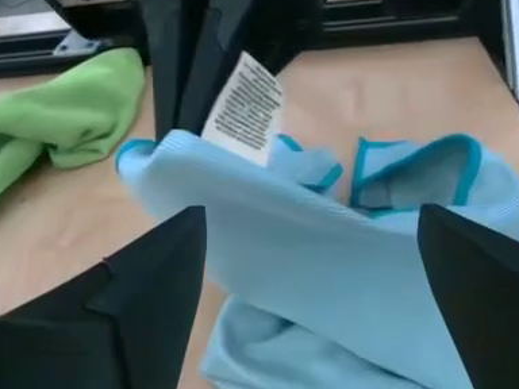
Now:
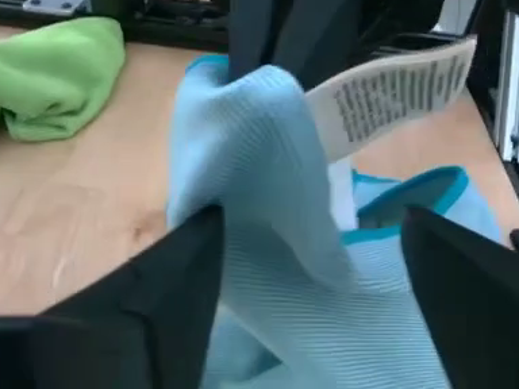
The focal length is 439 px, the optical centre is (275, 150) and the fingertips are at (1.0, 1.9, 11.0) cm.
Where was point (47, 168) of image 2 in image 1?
[89, 187]
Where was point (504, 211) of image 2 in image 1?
out of view
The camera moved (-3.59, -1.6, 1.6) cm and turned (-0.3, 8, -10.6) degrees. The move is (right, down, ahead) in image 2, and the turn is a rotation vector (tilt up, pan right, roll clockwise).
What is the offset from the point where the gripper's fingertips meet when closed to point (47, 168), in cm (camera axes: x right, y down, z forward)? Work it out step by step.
Same point in image 1: (89, 187)
Lens distortion: small
Without the rotation = (89, 187) rotated by (0.3, -8, 10.6) degrees = (8, 144)
Parallax in x = 8 - 47 = -39 px
Pixels from centre = 8 - 275 = -267 px
Depth = (focal length · move right - pixels from centre · move ahead) / parallax = (439 · (-3.59) - (-267) · 1.6) / (-39) = (-1576.01 - (-427.2)) / (-39) = -1148.81 / (-39) = 29.5 cm
Right of the camera = (x - centre x) · depth / focal length = (47 - 275) · 29.5 / 439 = -15.3 cm
Down from the camera = (y - centre y) · depth / focal length = (168 - 150) · 29.5 / 439 = 1.2 cm
From the fingertips = (right, down, depth) - fingertips = (-15.3, 1.2, 29.5) - (1.0, 1.9, 11.0) = (-16.3, -0.7, 18.5) cm
Between the fingers? no
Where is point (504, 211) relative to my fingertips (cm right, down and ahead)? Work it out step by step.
Same point in image 1: out of view, so can't triangulate
Estimated depth ≈ 30.9 cm
Right of the camera ≈ 16.3 cm
Down from the camera ≈ 4.3 cm
From the fingertips = (right, down, depth) - fingertips = (16.3, 4.3, 30.9) - (1.0, 1.9, 11.0) = (15.3, 2.4, 19.9) cm
Between the fingers? no
